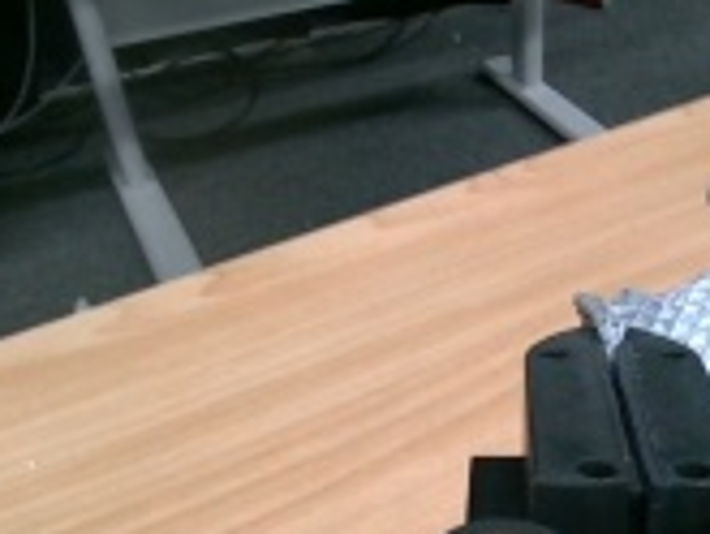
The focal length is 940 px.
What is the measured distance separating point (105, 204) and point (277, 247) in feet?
4.34

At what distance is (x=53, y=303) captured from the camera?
56.66 inches

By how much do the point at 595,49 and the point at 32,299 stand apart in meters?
1.26

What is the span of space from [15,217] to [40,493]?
4.684 feet

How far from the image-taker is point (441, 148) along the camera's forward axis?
1.71 meters

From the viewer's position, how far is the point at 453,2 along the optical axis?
7.087ft

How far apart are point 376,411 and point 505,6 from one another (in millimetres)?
1994

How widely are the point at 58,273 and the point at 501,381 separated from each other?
1289 millimetres

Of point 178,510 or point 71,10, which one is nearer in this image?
point 178,510

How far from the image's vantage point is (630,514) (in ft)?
0.25

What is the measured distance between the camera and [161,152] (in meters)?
1.76

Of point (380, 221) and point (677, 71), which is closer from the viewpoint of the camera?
point (380, 221)

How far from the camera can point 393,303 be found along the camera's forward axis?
35.1 centimetres

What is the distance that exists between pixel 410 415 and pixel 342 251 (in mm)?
96

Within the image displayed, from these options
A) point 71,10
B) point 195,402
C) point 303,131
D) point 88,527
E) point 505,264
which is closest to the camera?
point 88,527

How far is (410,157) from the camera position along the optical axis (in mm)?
1687

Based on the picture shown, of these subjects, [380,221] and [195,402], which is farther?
[380,221]

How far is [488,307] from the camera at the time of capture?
34.3 cm

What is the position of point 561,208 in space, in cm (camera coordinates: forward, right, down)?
(38.9, 8.7, -2.4)

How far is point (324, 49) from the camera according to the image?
2.05m

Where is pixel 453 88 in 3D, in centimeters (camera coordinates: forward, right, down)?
(187.8, 20.2, -35.0)

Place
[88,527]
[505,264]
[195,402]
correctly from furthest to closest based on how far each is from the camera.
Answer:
1. [505,264]
2. [195,402]
3. [88,527]

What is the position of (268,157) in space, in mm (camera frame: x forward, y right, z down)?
(1726, -142, -190)
